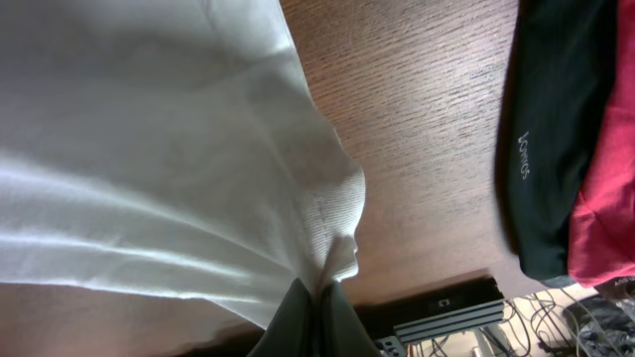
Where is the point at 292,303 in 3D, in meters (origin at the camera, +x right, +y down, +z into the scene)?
(-0.005, 0.029, 0.074)

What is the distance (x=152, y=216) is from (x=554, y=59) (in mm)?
224

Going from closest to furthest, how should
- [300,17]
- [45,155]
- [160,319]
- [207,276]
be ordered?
[300,17] < [45,155] < [207,276] < [160,319]

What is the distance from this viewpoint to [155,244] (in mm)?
206

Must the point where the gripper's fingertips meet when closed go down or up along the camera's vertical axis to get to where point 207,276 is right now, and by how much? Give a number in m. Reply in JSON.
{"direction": "down", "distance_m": 0.035}

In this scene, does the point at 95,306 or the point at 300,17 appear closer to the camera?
the point at 300,17

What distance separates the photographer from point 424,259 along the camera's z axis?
257 mm

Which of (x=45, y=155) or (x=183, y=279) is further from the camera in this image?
(x=183, y=279)

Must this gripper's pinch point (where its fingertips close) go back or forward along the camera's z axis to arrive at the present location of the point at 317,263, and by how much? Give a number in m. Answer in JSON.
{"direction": "forward", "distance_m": 0.021}

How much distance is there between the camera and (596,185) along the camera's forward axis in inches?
7.22

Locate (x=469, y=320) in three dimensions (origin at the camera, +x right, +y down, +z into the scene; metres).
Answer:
(0.145, 0.134, 0.299)

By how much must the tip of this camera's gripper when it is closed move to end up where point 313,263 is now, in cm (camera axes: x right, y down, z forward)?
(0.0, -0.4, 2.1)

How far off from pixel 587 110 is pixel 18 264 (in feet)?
1.151

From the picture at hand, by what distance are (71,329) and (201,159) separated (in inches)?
9.52

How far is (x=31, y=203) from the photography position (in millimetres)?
177

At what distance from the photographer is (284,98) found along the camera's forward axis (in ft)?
0.479

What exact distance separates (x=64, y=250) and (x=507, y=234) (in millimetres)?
312

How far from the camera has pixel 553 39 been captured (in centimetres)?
13.6

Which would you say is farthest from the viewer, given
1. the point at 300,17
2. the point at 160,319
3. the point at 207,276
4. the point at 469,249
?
the point at 160,319

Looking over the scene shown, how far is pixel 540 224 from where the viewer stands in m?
0.211

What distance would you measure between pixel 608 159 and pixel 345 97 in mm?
145

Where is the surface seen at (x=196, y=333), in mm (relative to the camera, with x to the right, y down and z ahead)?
(-115, 153, 313)

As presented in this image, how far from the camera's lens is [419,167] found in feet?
0.613

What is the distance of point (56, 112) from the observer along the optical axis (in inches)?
5.71

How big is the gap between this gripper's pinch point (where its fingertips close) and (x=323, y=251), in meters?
0.024

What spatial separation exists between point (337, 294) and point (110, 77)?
130mm
